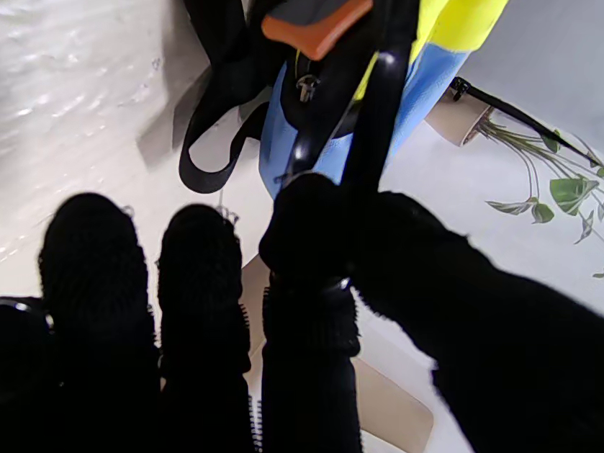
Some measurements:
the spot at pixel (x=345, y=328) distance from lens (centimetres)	10.4
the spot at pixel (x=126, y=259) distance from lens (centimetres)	7.2
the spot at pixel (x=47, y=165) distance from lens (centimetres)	12.7
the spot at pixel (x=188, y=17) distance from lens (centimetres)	14.5
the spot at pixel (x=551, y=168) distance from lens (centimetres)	91.1
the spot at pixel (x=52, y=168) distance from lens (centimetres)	13.0
